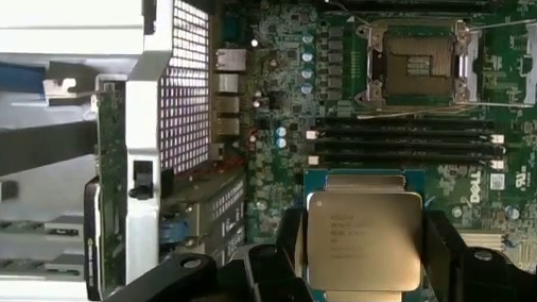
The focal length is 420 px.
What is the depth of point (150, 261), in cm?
20.9
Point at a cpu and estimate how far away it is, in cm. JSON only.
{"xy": [364, 240], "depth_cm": 14.2}
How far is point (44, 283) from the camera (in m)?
0.38
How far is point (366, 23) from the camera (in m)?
0.35
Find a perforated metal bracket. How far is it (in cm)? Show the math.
Pixel: (186, 93)
Edge pixels: (184, 3), (184, 170)
Span in pixels = 170 - 3 = 167 px
Actual span ≈ 10.9 cm
Distance = focal length * actual span / span in pixels = 420 * 10.9 / 167 = 27.4 cm
